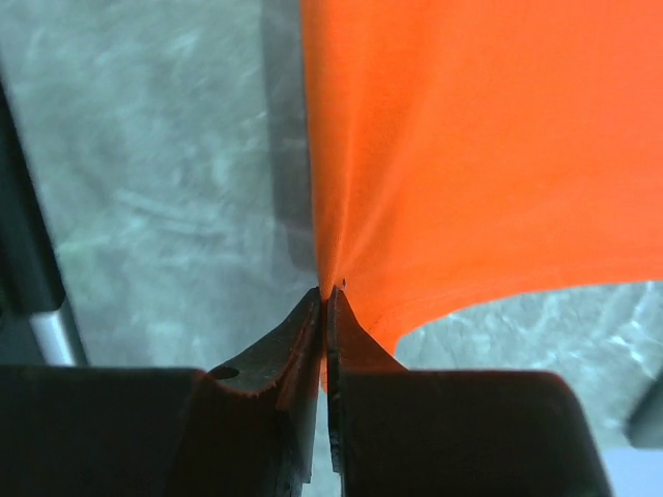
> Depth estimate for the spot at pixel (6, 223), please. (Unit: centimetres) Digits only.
14
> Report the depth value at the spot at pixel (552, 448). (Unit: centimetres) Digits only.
3
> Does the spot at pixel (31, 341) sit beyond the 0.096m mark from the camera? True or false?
True
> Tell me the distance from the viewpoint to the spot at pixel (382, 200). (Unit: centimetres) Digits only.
16
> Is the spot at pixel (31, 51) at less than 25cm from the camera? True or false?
True
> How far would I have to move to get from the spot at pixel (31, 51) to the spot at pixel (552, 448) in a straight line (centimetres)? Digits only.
15
